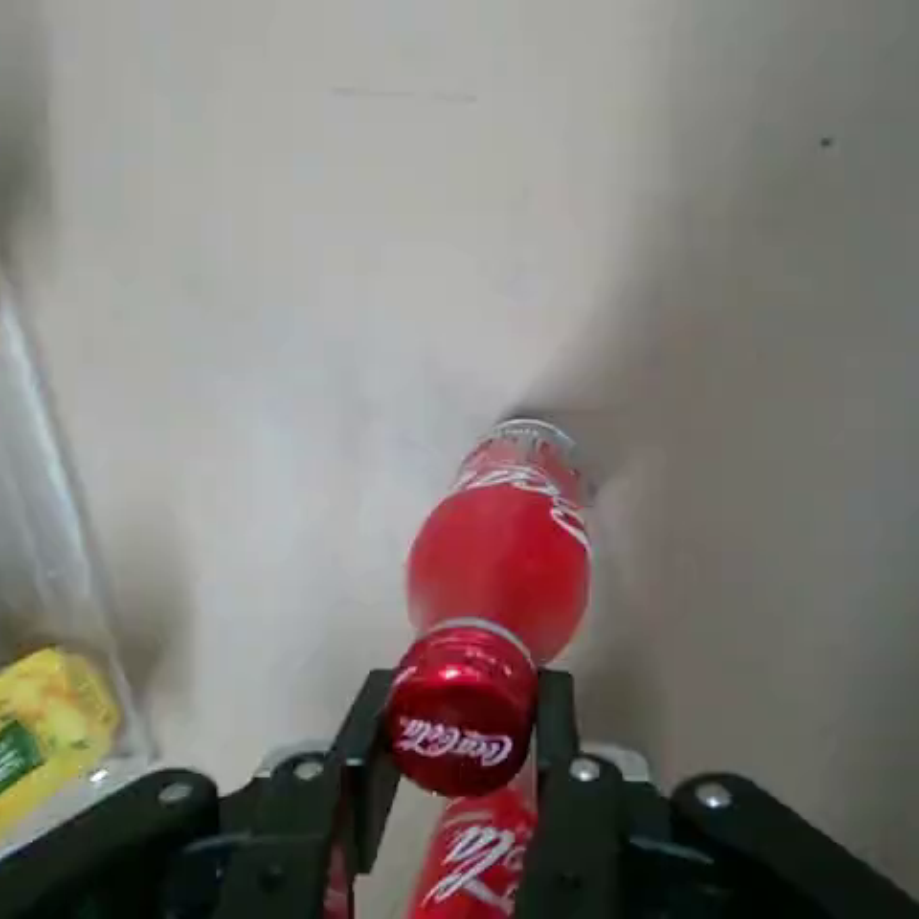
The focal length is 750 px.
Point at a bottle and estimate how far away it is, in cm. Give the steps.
Position in the image: (496, 569)
Endpoints: (408, 595), (579, 620)
Size in the image = √((579 − 408)² + (620 − 595)²) = 173 px
Physical size ≈ 4.2 cm
Depth = focal length × physical size ÷ size in the image = 750 × 4.2 ÷ 173 = 18.2 cm
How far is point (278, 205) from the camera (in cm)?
31.7
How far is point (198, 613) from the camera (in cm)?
36.6
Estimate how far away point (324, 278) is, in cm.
32.1
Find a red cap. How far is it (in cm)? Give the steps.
Position in the image: (458, 718)
Endpoints: (450, 795), (469, 620)
Size in the image = √((469 − 450)² + (795 − 620)²) = 176 px
Physical size ≈ 3.1 cm
Depth = focal length × physical size ÷ size in the image = 750 × 3.1 ÷ 176 = 13.2 cm
